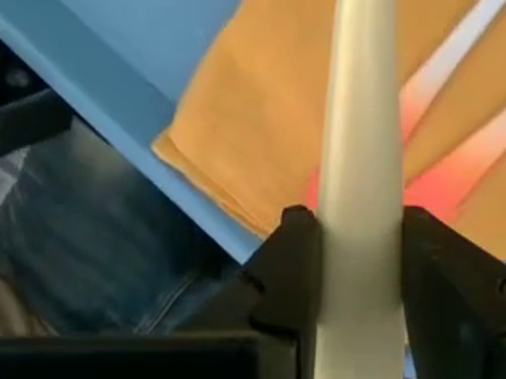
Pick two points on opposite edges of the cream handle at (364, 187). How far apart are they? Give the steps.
Real size ≈ 1.5 cm
Opposite edges: (320, 186), (402, 189)
Apparent size = √((402 - 320)² + (189 - 186)²) = 82 px
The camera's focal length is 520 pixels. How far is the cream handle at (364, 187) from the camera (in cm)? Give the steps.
Distance from the camera = focal length · real size / apparent size = 520 · 1.5 / 82 = 9.5 cm
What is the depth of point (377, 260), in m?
0.094
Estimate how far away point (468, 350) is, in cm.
6.5
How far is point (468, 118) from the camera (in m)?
0.155
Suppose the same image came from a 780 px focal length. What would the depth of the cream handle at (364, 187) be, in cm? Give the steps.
Distance from the camera = focal length · real size / apparent size = 780 · 1.5 / 82 = 14.3 cm
